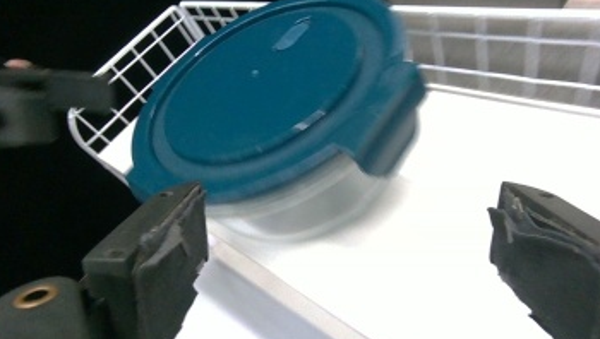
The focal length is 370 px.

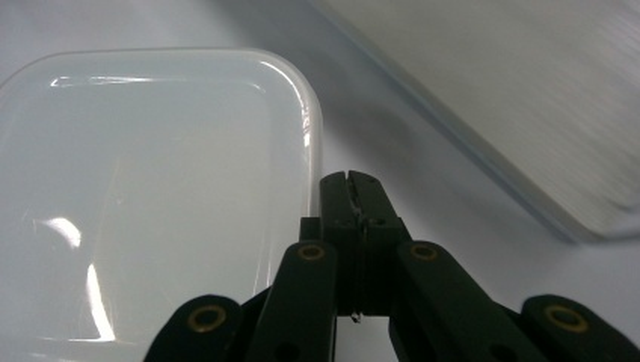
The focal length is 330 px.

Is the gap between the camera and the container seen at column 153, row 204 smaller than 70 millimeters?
no
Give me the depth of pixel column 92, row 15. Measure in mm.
211 millimeters
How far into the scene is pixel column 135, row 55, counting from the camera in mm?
198 millimeters
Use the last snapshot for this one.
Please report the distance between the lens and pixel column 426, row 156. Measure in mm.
167 millimeters
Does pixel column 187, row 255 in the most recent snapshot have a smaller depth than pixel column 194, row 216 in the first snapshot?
no
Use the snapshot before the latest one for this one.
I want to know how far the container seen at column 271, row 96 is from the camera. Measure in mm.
175 millimeters
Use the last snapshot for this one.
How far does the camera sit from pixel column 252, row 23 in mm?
198 millimeters
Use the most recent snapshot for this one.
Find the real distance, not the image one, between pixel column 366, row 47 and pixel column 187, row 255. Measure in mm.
144 millimeters
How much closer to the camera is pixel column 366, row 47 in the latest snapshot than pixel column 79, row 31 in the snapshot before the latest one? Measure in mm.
591 millimeters
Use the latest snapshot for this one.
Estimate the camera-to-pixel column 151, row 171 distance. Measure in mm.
179 millimeters
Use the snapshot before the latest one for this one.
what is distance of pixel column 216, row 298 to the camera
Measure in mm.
443 millimeters
